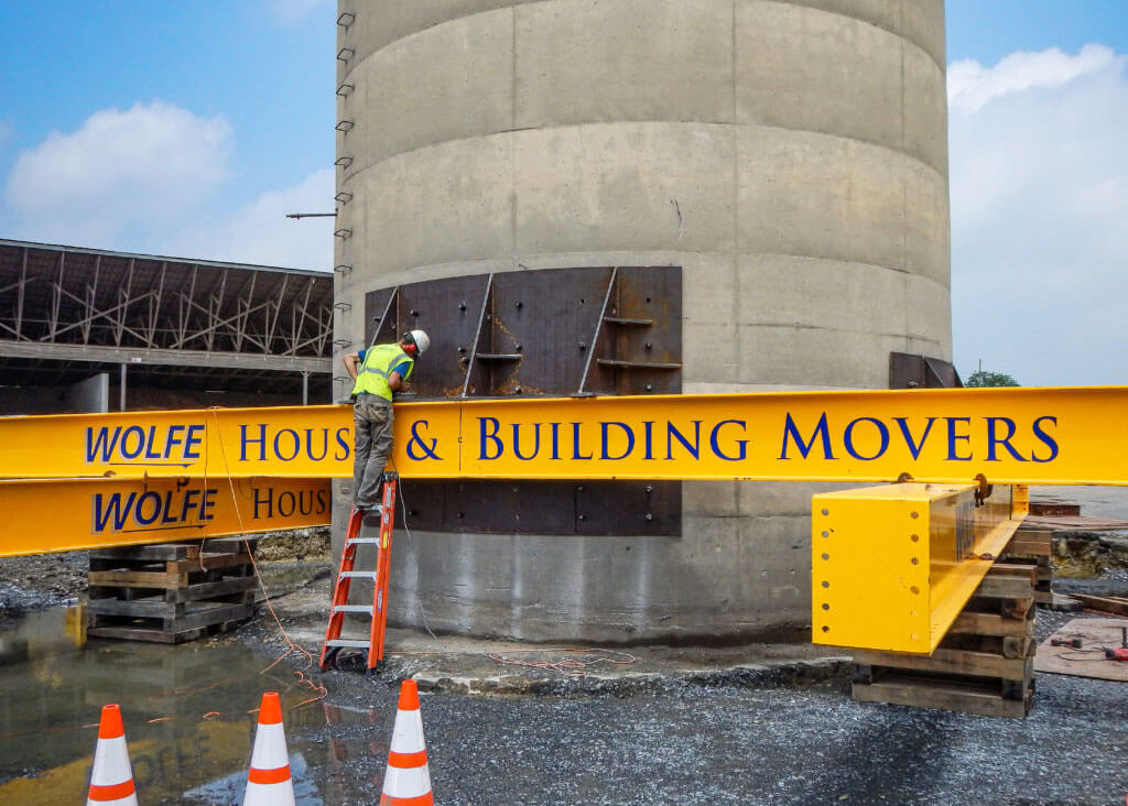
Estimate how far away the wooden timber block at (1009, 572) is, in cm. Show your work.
Edge pixels: (988, 571), (1037, 579)
Real size ≈ 35.9 cm
Size in the image = √((1037 - 988)² + (579 - 571)²) = 50 px
Focal length ≈ 930 px
Depth = focal length · real size / size in the image = 930 · 35.9 / 50 = 667.7 cm
